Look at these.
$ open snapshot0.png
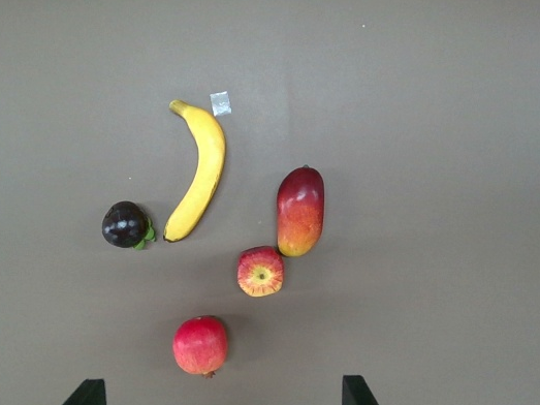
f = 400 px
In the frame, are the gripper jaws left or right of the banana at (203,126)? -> right
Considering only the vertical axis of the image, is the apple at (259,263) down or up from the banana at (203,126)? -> down
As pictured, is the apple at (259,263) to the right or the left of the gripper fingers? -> right
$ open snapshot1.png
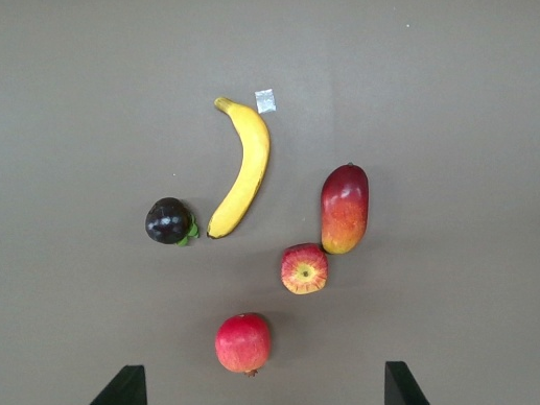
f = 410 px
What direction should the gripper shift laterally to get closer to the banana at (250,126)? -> left
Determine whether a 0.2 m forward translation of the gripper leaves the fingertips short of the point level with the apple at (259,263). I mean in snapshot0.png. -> yes
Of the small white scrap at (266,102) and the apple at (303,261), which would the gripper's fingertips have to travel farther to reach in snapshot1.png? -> small white scrap
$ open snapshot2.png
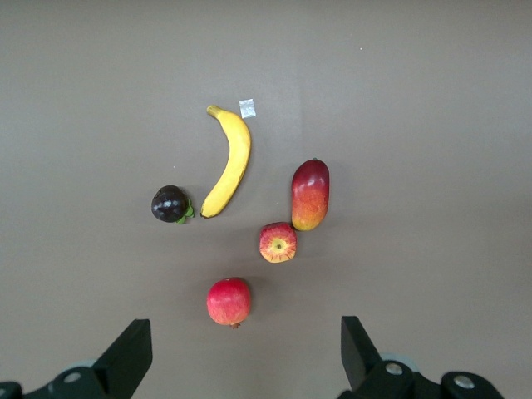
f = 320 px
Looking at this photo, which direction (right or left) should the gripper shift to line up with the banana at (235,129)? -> left
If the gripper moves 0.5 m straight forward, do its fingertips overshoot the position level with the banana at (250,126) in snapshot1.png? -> yes
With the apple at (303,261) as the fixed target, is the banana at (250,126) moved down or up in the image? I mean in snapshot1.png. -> down
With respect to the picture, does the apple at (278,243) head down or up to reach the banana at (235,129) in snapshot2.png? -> up
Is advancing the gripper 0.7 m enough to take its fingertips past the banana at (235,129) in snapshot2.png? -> yes
